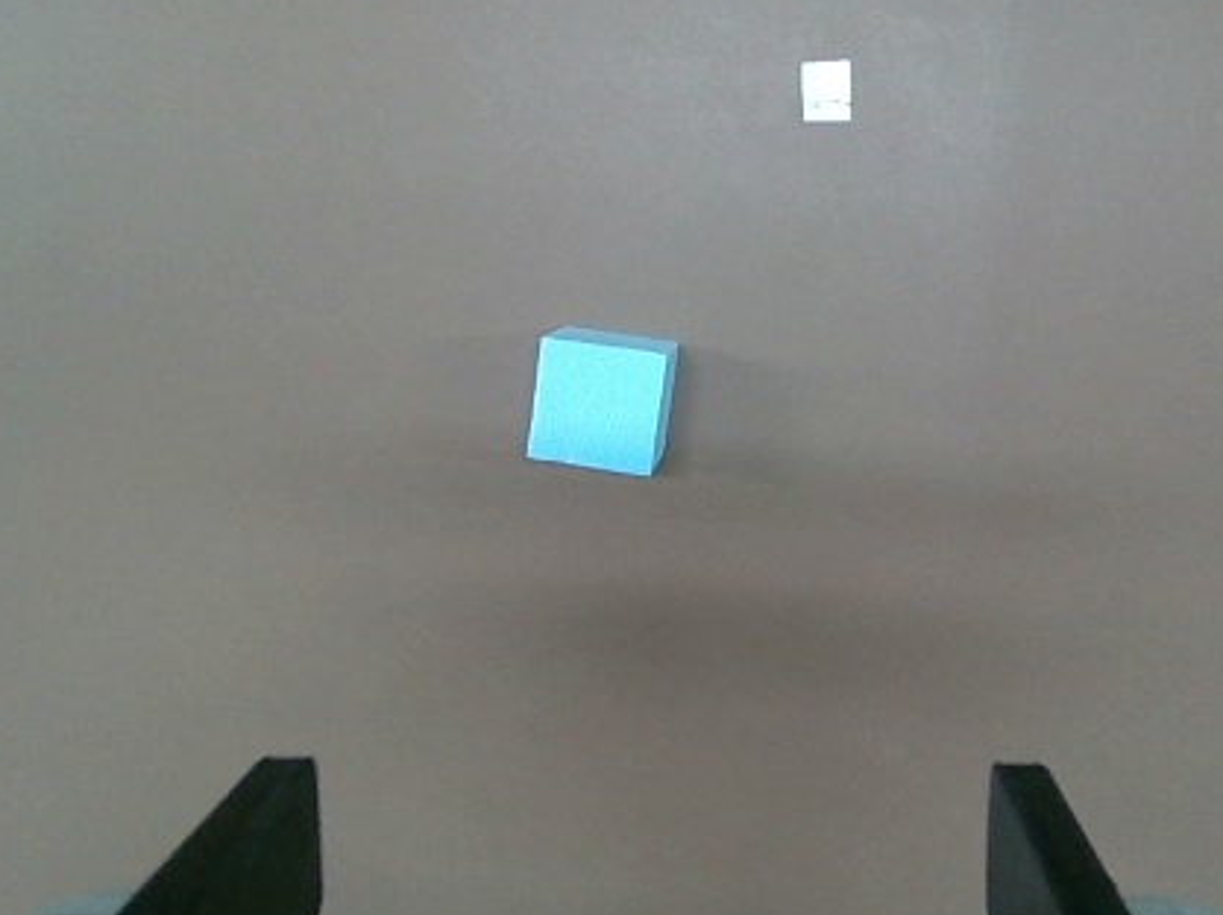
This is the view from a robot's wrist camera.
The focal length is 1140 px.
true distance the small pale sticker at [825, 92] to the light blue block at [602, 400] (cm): 19.2
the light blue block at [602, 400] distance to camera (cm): 53.6
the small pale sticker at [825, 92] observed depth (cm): 57.3
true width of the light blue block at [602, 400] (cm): 6.6
